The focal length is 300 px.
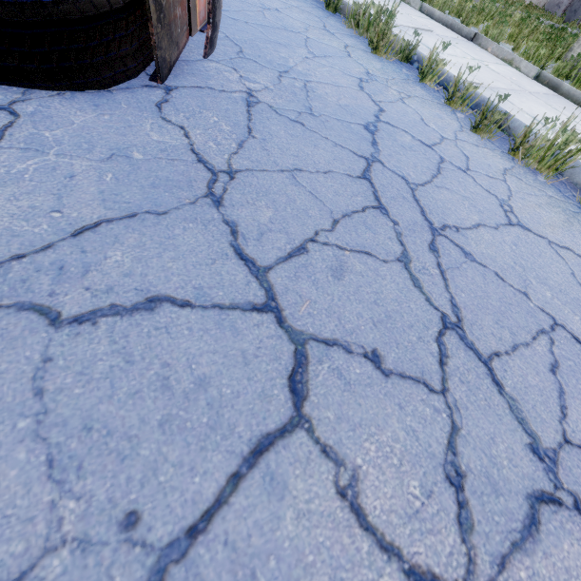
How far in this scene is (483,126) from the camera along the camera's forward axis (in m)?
2.63

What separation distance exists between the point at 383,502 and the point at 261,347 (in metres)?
0.53

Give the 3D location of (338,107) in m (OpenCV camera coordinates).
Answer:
(0.35, -1.35, 2.24)

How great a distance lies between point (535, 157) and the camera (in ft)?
8.03

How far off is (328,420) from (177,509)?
432 millimetres

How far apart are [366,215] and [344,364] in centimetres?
84

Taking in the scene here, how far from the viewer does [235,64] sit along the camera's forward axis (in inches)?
87.8

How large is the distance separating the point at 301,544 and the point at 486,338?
102cm

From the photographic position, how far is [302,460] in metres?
0.81

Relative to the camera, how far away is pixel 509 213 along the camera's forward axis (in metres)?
1.95

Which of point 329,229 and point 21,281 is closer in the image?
point 21,281

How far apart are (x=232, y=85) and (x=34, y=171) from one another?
1.40 m

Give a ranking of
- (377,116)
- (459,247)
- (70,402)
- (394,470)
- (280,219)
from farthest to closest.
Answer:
(377,116), (459,247), (280,219), (394,470), (70,402)

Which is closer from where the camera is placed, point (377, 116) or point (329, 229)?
point (329, 229)

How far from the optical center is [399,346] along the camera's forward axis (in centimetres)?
111

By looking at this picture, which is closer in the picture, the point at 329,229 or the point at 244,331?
the point at 244,331

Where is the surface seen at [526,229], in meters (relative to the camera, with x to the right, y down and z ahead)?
(1.45, -0.37, 1.88)

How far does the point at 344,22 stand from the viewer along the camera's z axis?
12.6 feet

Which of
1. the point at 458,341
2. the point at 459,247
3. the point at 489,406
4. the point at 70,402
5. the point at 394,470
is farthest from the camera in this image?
the point at 459,247

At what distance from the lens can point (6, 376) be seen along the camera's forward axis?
744 mm

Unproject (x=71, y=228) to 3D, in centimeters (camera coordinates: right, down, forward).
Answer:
(-75, -21, 104)

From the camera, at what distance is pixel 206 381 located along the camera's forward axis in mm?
862

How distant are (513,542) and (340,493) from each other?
19.5 inches
